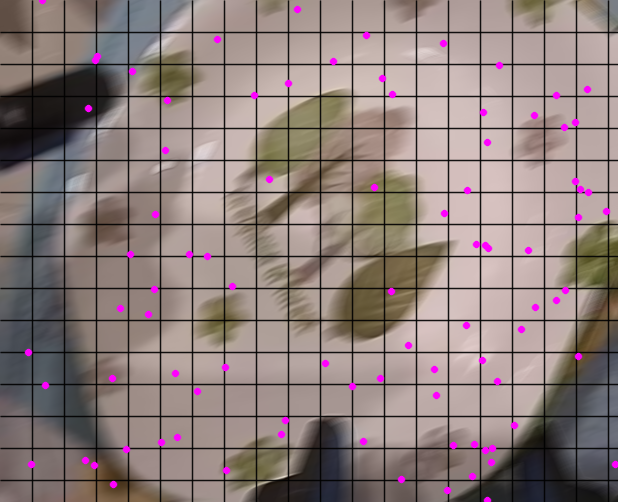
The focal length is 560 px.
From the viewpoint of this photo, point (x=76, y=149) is 27.1 centimetres away.
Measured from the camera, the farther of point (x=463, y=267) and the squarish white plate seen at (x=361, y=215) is the squarish white plate seen at (x=361, y=215).
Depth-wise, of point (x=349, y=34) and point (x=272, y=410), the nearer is point (x=272, y=410).
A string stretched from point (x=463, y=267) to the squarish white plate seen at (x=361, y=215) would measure 3.6 centimetres.
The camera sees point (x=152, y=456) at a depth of 16.1 centimetres.
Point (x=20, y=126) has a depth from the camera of 14.8 centimetres.
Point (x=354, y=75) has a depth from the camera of 18.4 centimetres.
